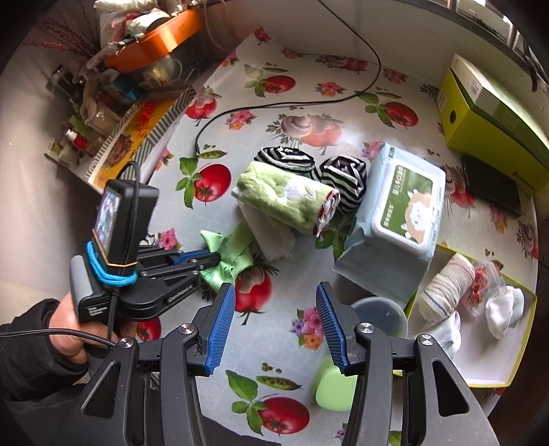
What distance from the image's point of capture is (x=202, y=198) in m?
0.311

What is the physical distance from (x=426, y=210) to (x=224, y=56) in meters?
0.621

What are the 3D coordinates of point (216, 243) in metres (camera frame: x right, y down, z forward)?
(-0.076, 0.014, 0.271)

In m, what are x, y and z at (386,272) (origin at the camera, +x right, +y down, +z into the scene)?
(0.114, 0.041, 0.192)

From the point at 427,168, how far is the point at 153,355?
0.285 meters

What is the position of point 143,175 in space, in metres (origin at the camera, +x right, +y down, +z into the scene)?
(-0.279, -0.123, 0.377)

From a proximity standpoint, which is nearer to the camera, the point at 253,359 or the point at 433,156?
the point at 253,359

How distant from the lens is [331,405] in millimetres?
146

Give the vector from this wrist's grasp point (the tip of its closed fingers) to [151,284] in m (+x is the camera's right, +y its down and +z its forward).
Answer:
(-0.105, 0.007, 0.024)

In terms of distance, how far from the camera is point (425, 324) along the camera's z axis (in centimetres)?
18.8

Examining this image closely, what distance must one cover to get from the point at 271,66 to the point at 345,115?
9.05 inches

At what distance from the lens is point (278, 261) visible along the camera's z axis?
25.9 centimetres

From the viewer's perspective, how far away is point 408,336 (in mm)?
195

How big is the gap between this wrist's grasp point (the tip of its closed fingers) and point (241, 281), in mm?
142

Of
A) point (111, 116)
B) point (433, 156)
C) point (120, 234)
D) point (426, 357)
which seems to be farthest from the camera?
point (111, 116)

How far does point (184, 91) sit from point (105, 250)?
0.447 meters

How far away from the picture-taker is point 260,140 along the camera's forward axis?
320 millimetres

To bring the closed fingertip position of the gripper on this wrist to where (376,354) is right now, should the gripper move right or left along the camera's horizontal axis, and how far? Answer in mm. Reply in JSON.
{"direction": "right", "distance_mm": 36}

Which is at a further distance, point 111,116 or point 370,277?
point 111,116

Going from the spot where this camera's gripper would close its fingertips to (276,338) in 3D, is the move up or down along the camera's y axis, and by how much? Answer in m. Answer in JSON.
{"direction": "down", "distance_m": 0.091}

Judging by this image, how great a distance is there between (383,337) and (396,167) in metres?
0.192

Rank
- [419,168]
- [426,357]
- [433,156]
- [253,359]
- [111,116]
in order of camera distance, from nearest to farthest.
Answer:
[426,357] → [419,168] → [253,359] → [433,156] → [111,116]

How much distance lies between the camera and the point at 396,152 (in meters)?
0.204

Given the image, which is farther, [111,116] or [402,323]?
[111,116]

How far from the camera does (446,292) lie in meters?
0.164

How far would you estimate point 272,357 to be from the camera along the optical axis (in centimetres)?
22.7

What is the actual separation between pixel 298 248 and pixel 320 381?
15.7 centimetres
